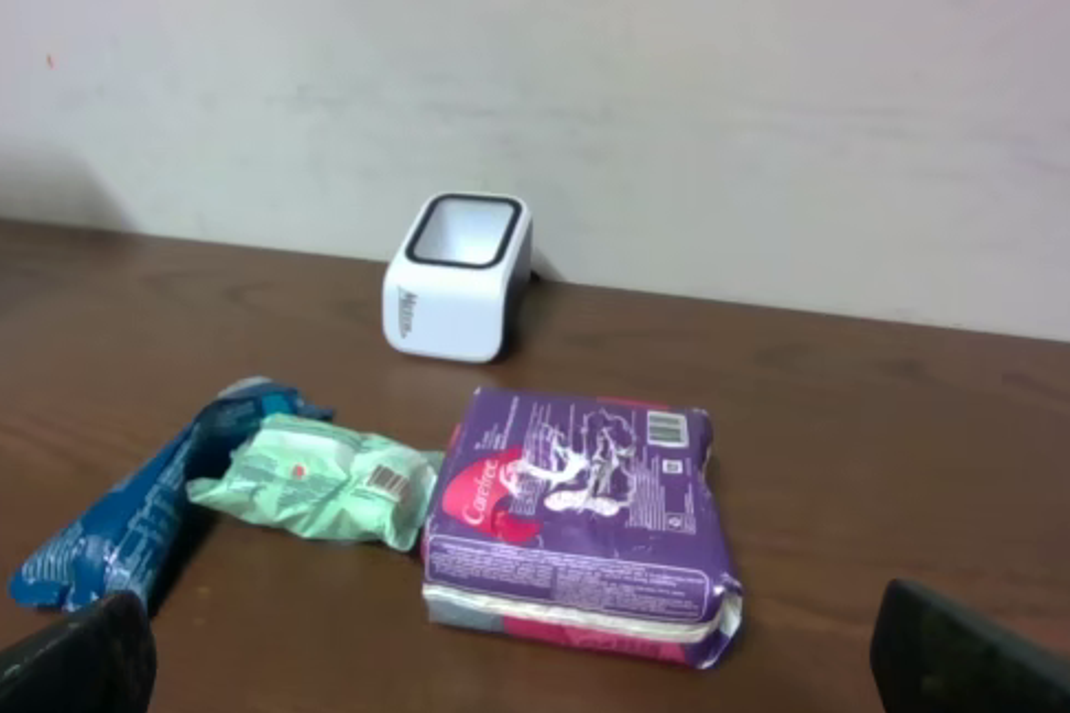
Would a student be correct in claiming the camera is closer to the white scanner than to the purple package? Return JSON.
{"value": "no"}

Would the green packet seen at (329, 483) be left of centre in a horizontally flipped copy of this image? Return JSON.
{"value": "no"}

In image pixels, stepping by dx = x of the purple package minus x of the green packet seen at (329, 483) moves you which way, right or left? Return JSON.
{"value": "right"}

If you rotated this photo by 180 degrees, would the white scanner be the lower of the two, compared with the purple package? Return JSON.
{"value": "yes"}

